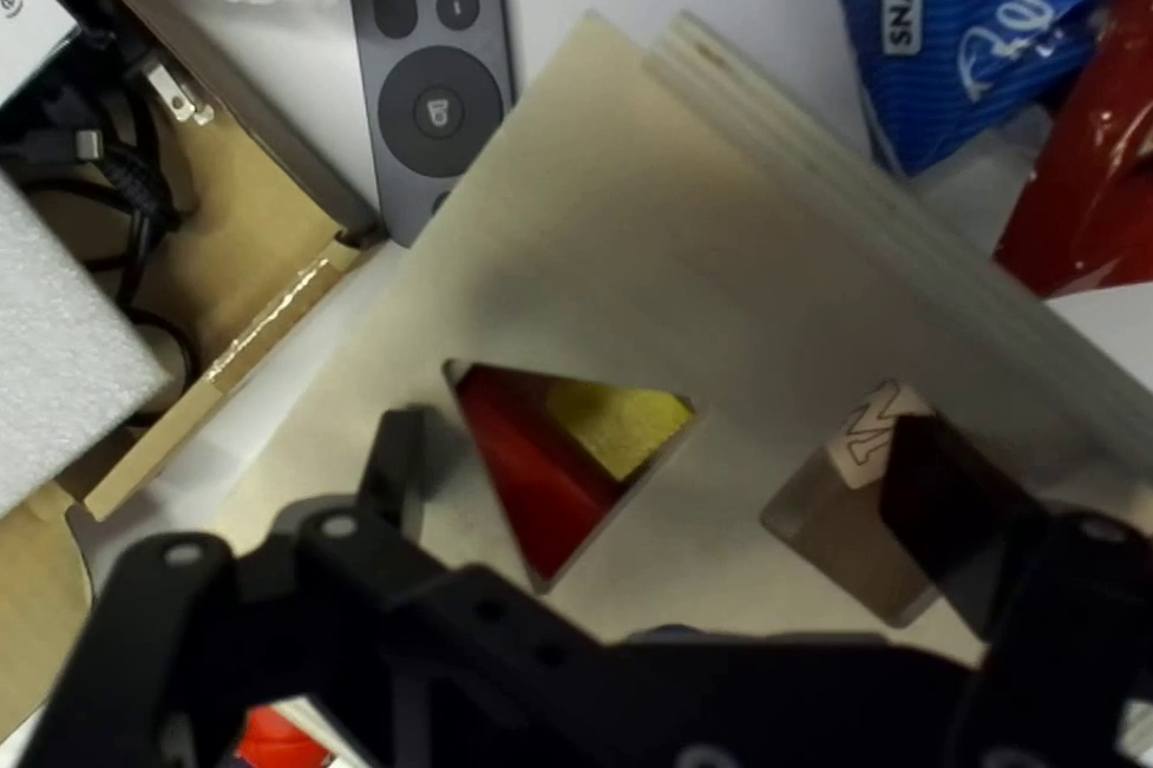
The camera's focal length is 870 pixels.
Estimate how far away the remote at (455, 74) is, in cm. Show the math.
Real size: about 4.5 cm
Endpoints: (364, 85), (508, 69)
Apparent size = sqrt((508 - 364)^2 + (85 - 69)^2) = 145 px
Depth = focal length * real size / apparent size = 870 * 4.5 / 145 = 27.0 cm
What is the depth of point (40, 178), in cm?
28.6
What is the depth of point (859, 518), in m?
0.156
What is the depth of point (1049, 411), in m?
0.139
